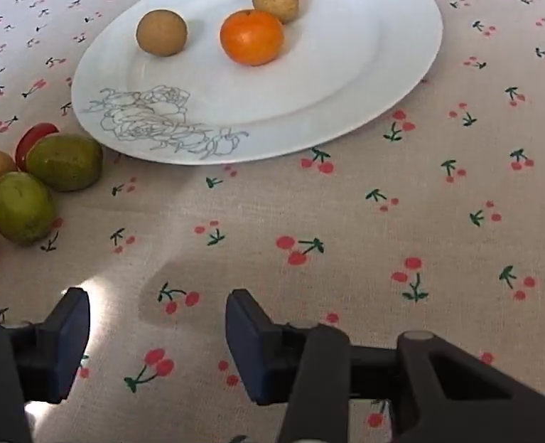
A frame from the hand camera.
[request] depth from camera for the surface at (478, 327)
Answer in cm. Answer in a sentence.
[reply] From where the picture was taken, the surface at (478, 327) is about 16.1 centimeters away.
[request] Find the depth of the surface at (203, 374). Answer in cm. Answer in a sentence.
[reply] The distance from the camera to the surface at (203, 374) is 16.7 centimeters.
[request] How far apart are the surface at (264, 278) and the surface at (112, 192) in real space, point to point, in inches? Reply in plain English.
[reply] Straight-line distance, the surface at (264, 278) to the surface at (112, 192): 3.4 inches.
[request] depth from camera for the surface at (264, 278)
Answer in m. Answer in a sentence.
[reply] Seen from the camera, the surface at (264, 278) lies at a depth of 0.188 meters.
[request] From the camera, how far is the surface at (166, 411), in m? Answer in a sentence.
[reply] The surface at (166, 411) has a depth from the camera of 0.160 meters.
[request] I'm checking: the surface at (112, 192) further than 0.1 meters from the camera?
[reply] yes
